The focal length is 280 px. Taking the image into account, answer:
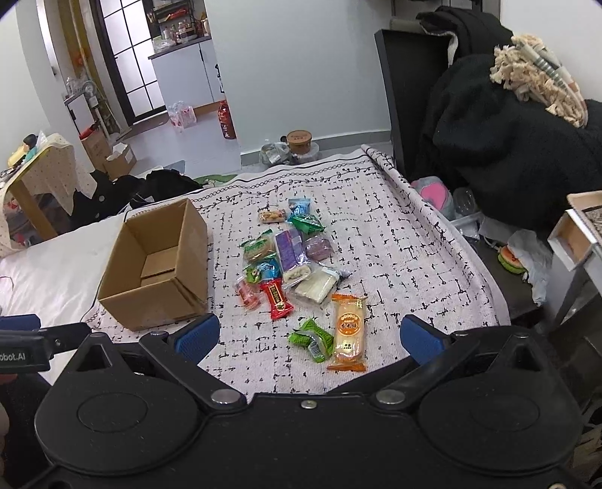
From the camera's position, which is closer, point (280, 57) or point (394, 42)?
point (394, 42)

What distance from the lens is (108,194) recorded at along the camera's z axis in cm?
129.4

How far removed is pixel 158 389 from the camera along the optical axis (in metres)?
0.05

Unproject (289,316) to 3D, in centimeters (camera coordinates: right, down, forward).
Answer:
(-2.8, 9.6, 38.2)

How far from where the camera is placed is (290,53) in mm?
1149

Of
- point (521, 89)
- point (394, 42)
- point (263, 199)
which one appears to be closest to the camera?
point (521, 89)

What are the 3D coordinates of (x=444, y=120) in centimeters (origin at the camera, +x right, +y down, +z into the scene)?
(22.2, -20.9, 39.2)

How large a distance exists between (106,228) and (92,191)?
24.76 inches

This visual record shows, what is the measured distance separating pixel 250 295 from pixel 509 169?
433 millimetres

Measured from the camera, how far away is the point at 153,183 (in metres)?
1.15

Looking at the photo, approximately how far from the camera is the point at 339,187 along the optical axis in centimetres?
56.1

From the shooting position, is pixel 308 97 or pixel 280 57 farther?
pixel 308 97

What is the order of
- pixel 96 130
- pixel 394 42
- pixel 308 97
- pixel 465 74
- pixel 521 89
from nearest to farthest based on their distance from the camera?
pixel 521 89
pixel 465 74
pixel 394 42
pixel 308 97
pixel 96 130

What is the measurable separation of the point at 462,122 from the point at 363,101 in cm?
119.1

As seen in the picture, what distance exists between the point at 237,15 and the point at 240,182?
1014 mm

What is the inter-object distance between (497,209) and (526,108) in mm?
182

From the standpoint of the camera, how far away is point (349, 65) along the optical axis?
1230 millimetres

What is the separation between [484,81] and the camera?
342 millimetres

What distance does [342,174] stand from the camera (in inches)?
22.97

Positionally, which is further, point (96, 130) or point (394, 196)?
point (96, 130)

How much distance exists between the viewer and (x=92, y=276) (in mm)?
500

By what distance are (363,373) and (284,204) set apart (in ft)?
1.18

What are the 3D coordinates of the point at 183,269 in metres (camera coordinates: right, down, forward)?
(-0.174, 0.031, 0.359)
